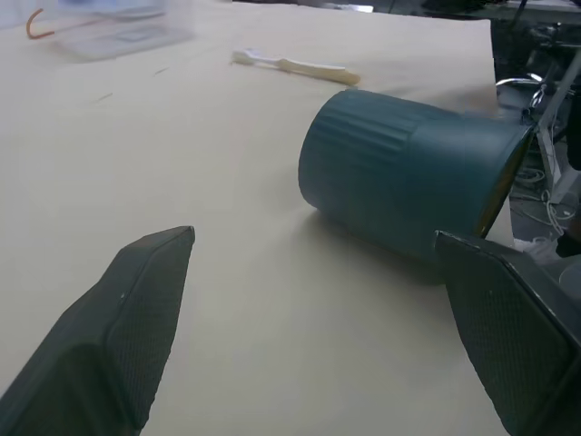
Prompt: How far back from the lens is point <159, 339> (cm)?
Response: I'd say 7.5cm.

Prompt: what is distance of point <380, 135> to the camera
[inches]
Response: About 6.9in from the camera.

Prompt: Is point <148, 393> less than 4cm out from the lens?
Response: no

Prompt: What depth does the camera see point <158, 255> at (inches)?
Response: Its depth is about 2.9in.

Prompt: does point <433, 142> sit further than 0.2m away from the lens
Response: no

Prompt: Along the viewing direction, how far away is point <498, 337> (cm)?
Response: Point <498, 337> sits about 7.1cm away.

